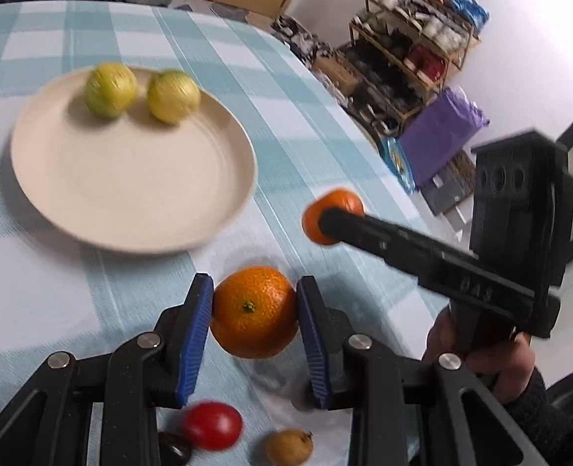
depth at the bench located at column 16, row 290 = 0.140 meters
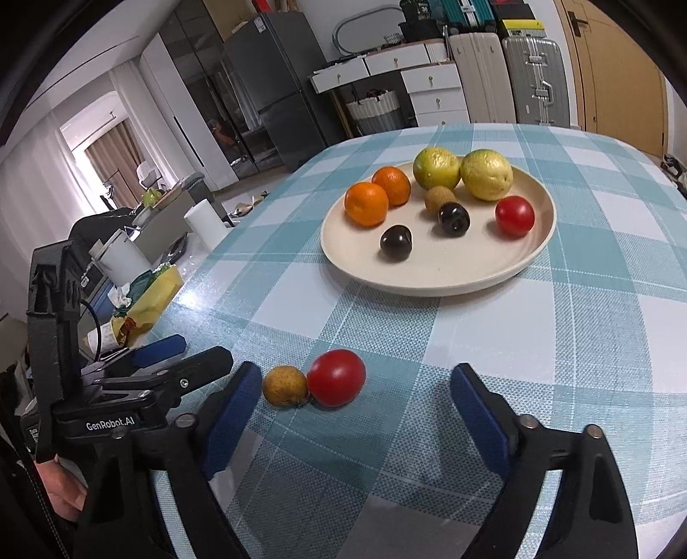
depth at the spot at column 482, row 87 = 1.157 meters
